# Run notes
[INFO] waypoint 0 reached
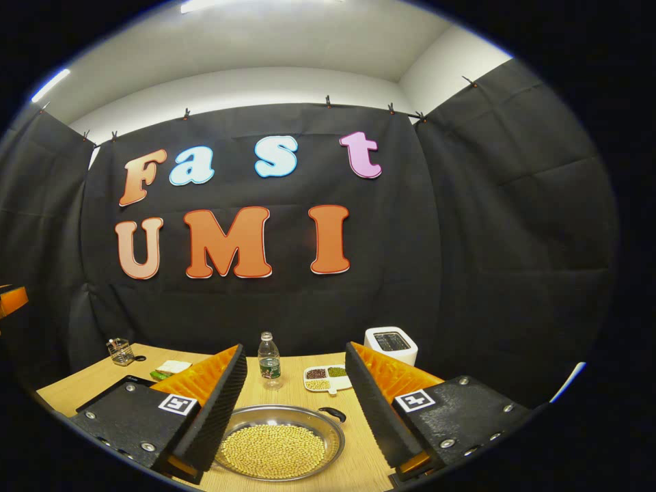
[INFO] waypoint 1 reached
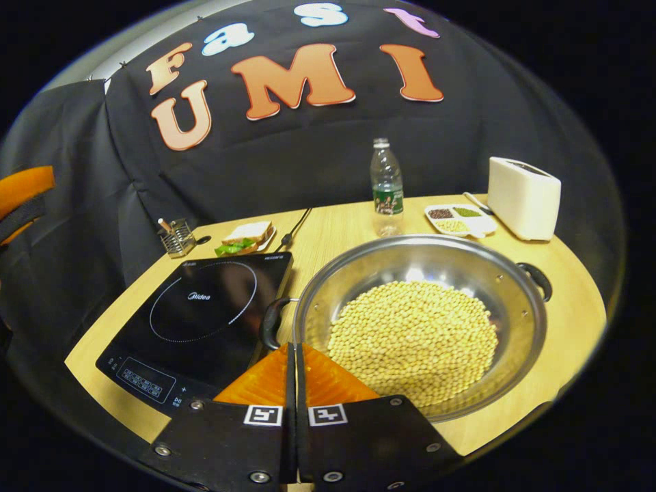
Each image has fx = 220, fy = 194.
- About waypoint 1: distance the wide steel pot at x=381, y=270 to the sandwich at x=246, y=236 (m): 0.305
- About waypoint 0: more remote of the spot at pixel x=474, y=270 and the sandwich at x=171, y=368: spot at pixel x=474, y=270
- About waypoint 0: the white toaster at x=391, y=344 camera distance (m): 0.496
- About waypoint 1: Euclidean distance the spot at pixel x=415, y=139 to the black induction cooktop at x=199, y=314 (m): 0.756
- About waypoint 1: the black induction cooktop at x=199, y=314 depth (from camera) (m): 0.242
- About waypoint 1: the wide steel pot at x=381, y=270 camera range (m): 0.285
